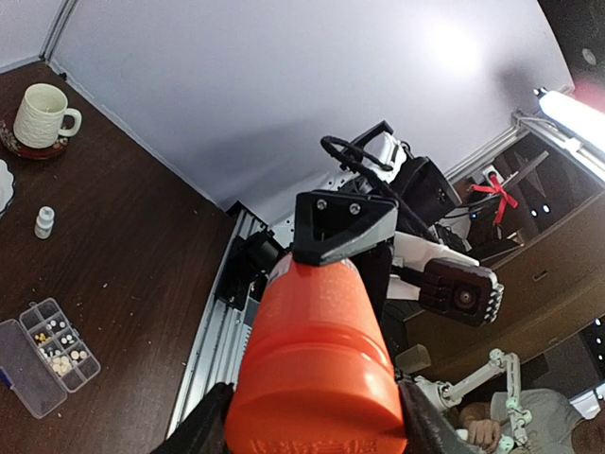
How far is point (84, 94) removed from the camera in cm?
62.4

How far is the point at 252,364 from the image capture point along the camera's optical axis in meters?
0.083

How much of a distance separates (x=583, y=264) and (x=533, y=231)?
824 mm

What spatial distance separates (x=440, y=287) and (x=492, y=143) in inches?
26.98

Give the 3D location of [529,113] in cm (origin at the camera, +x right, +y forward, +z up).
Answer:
(53.3, 61.2, 30.2)

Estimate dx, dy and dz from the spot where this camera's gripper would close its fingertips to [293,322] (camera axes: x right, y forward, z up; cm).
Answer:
(-0.7, 0.1, 2.7)

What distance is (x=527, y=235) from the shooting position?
2767mm

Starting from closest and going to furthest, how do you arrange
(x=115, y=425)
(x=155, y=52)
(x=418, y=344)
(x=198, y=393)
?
(x=115, y=425), (x=198, y=393), (x=155, y=52), (x=418, y=344)

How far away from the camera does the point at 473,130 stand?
0.688 m

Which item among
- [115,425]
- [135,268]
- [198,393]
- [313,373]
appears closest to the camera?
[313,373]

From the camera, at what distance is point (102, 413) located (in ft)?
1.071

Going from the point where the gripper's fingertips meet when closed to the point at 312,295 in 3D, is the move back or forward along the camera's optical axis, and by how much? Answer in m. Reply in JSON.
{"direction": "forward", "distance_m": 0.020}

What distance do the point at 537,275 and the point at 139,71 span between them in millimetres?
3004

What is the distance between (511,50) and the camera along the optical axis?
55.3 centimetres

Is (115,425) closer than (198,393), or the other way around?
(115,425)

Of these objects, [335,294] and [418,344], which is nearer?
[335,294]

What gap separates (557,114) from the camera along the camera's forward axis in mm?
473

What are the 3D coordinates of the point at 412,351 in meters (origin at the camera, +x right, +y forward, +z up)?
(0.910, 2.642, -1.029)

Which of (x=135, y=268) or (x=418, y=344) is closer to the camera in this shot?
(x=135, y=268)

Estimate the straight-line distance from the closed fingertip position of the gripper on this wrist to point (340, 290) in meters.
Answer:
0.043

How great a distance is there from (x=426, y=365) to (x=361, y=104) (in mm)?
2481

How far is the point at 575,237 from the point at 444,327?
4.865ft

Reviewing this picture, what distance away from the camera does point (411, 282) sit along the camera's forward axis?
213mm

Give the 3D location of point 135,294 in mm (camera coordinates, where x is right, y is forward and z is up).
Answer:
(-298, 479, -98)

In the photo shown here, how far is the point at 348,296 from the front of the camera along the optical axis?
0.385 feet

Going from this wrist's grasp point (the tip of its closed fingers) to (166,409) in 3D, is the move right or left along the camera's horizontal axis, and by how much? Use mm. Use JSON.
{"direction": "left", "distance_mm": 223}

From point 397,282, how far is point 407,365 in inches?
107.74
